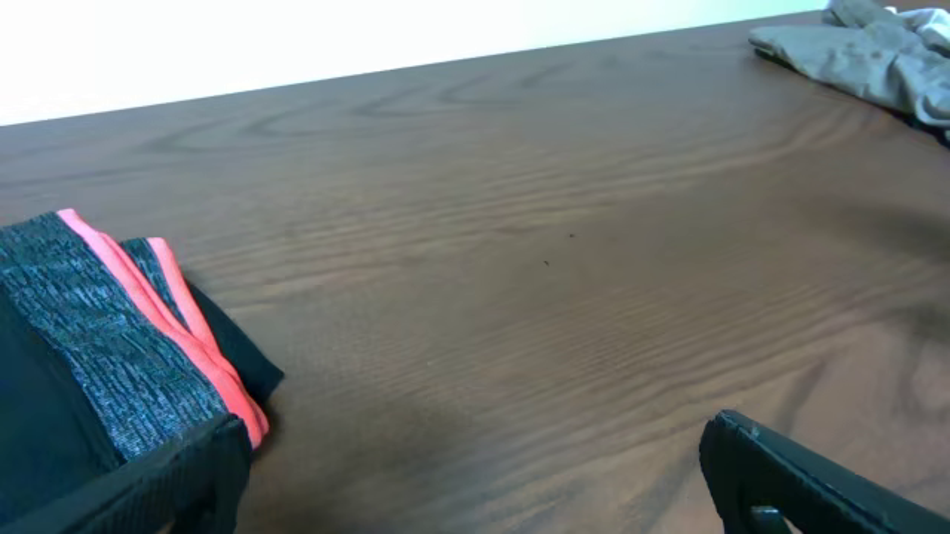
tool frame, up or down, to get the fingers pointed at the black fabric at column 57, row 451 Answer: Move down.
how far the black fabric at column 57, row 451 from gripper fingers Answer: Around 160 mm to the black fabric at column 57, row 451.
